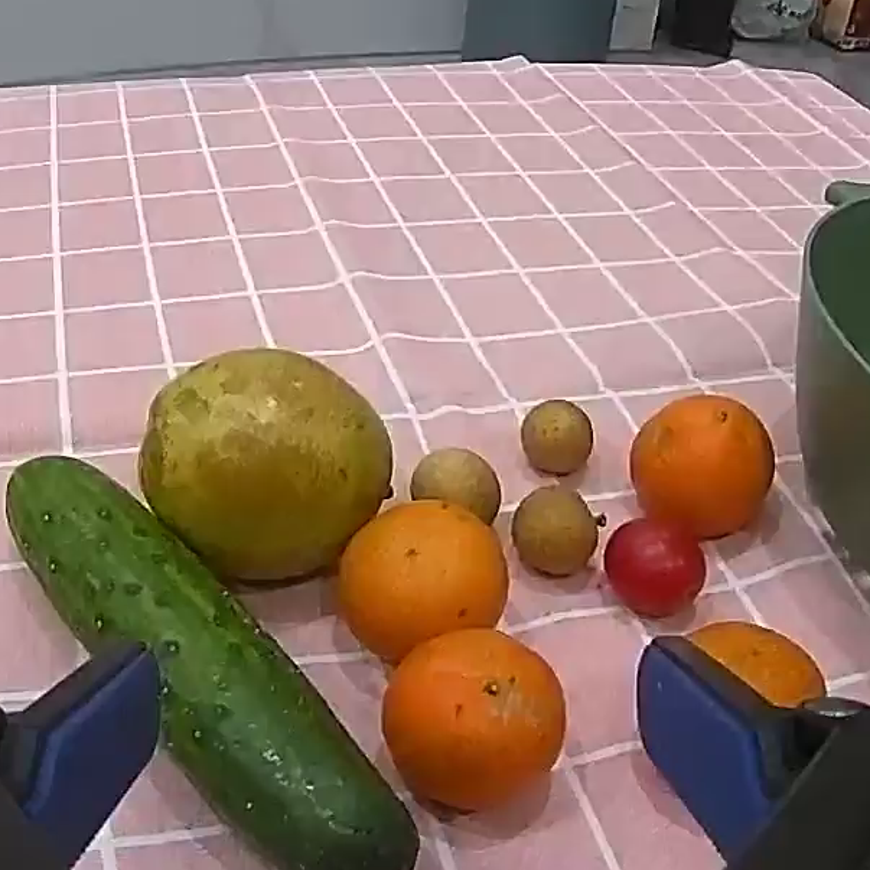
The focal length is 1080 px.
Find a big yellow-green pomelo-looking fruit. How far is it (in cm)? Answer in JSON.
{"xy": [267, 463], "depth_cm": 26.7}
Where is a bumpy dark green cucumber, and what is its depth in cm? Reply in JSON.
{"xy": [208, 675], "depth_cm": 23.2}
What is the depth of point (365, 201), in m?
0.495
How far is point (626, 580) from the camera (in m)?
0.298
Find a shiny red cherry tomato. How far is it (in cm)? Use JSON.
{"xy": [654, 566], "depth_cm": 29.5}
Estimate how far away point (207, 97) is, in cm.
58.6
